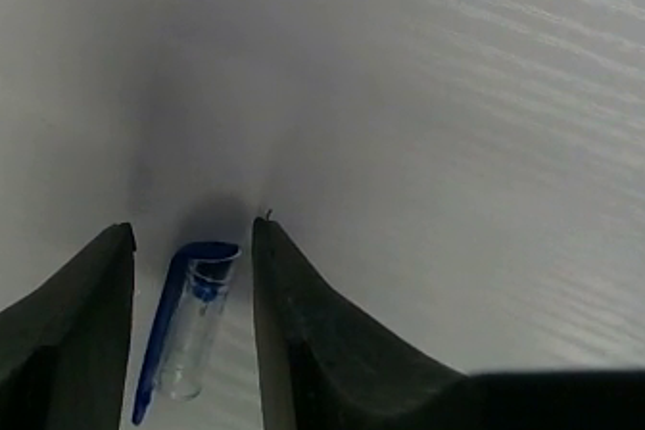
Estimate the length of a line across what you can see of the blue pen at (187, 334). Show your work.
True size ≈ 1.4 cm
Edge pixels: (151, 324), (212, 342)
Size in the image = √((212 − 151)² + (342 − 324)²) = 64 px
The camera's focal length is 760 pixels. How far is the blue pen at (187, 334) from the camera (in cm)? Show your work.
Distance = focal length × true size ÷ size in the image = 760 × 1.4 ÷ 64 = 16.6 cm
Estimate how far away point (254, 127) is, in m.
0.14
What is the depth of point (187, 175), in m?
0.15
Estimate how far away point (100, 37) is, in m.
0.14
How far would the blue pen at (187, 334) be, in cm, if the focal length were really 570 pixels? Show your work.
Distance = focal length × true size ÷ size in the image = 570 × 1.4 ÷ 64 = 12.5 cm
